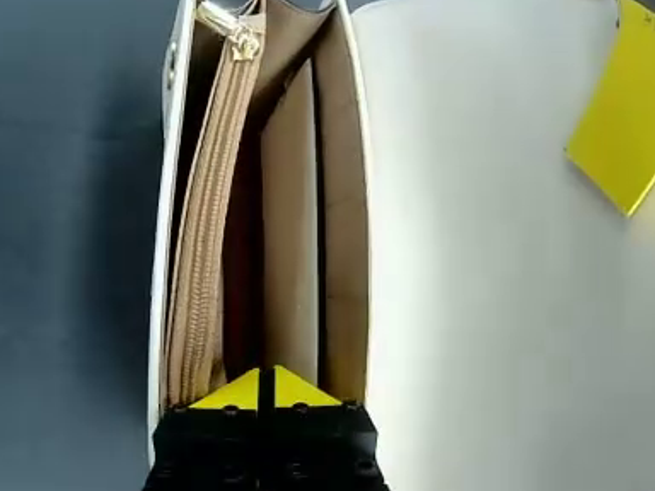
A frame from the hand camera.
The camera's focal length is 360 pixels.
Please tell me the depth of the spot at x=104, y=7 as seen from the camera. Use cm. ~14.9 centimetres
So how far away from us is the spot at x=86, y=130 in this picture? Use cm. ~15.0 centimetres
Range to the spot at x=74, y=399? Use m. ~0.141 metres
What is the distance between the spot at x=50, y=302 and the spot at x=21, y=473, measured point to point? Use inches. ~4.1 inches
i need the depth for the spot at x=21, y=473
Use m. ~0.112 metres
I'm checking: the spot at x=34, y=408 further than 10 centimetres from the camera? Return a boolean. True
